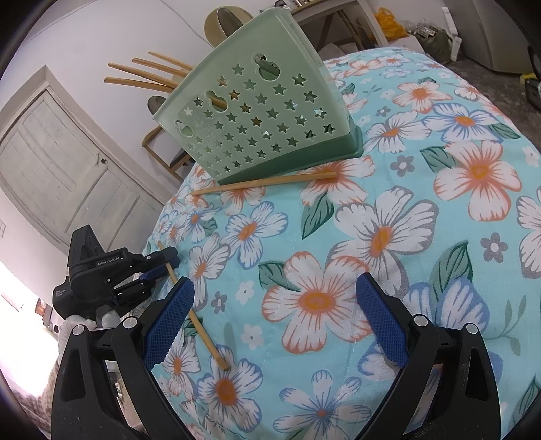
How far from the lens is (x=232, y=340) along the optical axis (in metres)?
0.122

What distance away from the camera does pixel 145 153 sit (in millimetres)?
1283

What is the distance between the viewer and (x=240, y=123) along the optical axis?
0.559ft

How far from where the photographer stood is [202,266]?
186 millimetres

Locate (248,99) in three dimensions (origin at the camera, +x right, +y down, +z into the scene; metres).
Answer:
(-0.023, -0.100, 0.148)

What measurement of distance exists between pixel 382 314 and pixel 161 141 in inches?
68.96

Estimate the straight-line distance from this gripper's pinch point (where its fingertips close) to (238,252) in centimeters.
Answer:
5.2

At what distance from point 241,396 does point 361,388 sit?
0.072 m

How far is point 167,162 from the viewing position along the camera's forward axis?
142.2cm

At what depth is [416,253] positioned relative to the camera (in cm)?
8.9

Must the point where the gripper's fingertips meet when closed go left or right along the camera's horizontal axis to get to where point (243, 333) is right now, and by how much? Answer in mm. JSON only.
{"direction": "left", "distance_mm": 22}

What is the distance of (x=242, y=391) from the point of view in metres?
0.094

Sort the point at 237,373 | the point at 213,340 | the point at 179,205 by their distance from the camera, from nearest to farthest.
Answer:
the point at 237,373, the point at 213,340, the point at 179,205

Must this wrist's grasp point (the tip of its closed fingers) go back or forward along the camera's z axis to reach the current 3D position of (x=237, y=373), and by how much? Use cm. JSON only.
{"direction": "back", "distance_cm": 2.5}

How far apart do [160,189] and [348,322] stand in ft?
5.587

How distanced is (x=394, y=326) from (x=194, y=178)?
0.339 metres

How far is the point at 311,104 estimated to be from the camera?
5.47 inches

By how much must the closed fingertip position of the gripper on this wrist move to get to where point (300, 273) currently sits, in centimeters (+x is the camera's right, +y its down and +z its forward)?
(1.4, -0.5, -0.3)

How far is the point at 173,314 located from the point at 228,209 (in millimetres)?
150

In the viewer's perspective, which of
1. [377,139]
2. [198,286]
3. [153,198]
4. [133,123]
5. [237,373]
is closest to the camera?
[237,373]

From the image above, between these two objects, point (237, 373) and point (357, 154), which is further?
point (357, 154)

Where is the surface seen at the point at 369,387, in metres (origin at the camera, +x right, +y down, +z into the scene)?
(0.041, 0.074, 0.064)

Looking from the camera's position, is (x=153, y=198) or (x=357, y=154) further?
(x=153, y=198)

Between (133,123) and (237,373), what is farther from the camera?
(133,123)

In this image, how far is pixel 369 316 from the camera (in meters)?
0.083

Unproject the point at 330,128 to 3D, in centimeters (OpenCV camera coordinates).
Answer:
(4.4, -7.6, 15.2)

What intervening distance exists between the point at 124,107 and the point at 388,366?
185.3 centimetres
